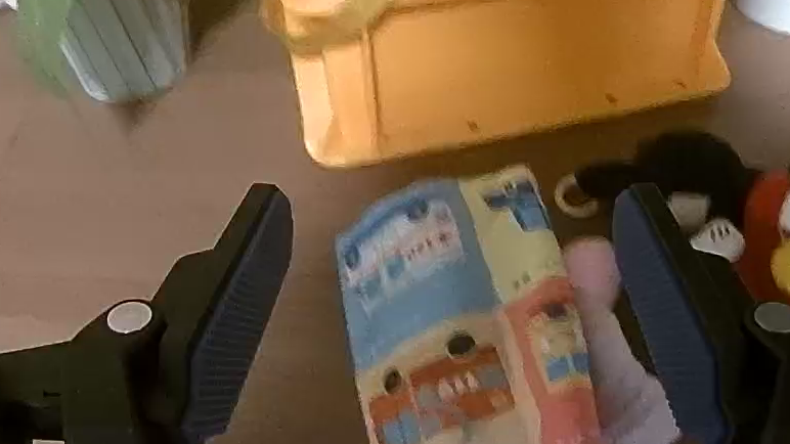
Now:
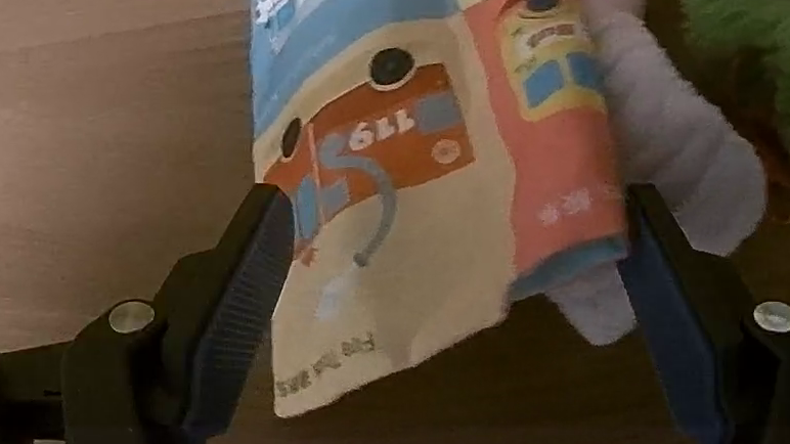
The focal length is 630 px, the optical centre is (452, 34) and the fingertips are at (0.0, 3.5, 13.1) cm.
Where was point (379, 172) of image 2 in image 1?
[458, 411]
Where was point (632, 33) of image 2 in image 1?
[610, 330]
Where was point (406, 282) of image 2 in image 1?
out of view
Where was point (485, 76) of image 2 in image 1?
[520, 355]
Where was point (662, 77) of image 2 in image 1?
[626, 359]
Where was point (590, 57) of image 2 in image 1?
[584, 353]
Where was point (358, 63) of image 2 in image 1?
[439, 340]
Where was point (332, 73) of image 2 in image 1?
[419, 343]
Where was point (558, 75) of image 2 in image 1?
[566, 365]
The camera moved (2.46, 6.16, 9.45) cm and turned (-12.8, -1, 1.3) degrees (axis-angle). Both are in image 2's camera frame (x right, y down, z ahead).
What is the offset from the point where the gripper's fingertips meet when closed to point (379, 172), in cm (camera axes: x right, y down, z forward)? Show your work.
Match in image 1: (458, 411)
Lens distortion: large, but it has little effect on this depth
Without the rotation = (458, 411) rotated by (12.8, 1, -1.3) degrees = (474, 240)
Parallax in x = 474 - 379 = 95 px
Pixels from centre = 474 - 452 = 22 px
Depth = (focal length × move right - pixels from centre × move ahead) / parallax = (630 × 2.46 - 22 × 9.45) / 95 = (1549.8 - 207.9) / 95 = 1341.9 / 95 = 14.1 cm
Right of the camera = (x - centre x) × depth / focal length = (379 - 452) × 14.1 / 630 = -1.6 cm
Down from the camera = (y - centre y) × depth / focal length = (172 - 34) × 14.1 / 630 = 3.1 cm
From the fingertips = (right, down, depth) - fingertips = (-1.6, 3.1, 14.1) - (0.0, 3.5, 13.1) = (-1.6, -0.4, 1.0) cm
If I closed now, would that point be between the fingertips? maybe
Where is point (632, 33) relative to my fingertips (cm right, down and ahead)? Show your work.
Match in image 1: (610, 330)
Lens distortion: too large to triangulate
Estimated depth ≈ 14.0 cm
Right of the camera = (x - centre x) × depth / focal length = (632 - 452) × 14.0 / 630 = 4.0 cm
Down from the camera = (y - centre y) × depth / focal length = (33 - 34) × 14.0 / 630 = 0.0 cm
From the fingertips = (right, down, depth) - fingertips = (4.0, 0.0, 14.0) - (0.0, 3.5, 13.1) = (4.0, -3.5, 0.9) cm
If I closed now, would that point be between the fingertips? no
